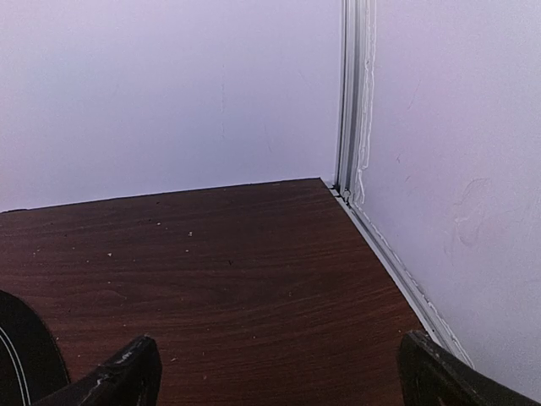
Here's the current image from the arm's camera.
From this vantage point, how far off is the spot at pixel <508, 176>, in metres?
I'd estimate 0.180 metres.
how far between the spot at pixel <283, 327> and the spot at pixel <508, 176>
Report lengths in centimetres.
Looks like 23.5 centimetres.
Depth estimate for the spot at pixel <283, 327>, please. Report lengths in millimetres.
242 millimetres, roughly.
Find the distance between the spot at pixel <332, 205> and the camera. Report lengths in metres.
About 0.428 metres.
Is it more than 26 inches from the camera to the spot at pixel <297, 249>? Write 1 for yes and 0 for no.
0
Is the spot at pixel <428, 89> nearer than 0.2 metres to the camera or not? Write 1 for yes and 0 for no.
0
